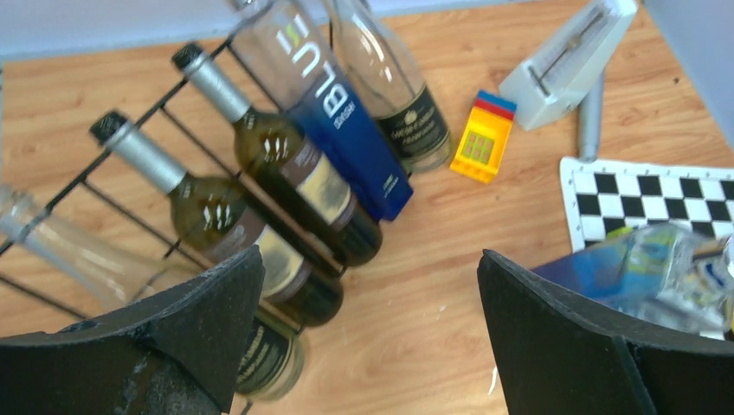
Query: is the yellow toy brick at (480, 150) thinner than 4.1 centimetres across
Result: Nope.
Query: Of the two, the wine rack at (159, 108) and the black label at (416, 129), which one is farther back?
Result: The black label.
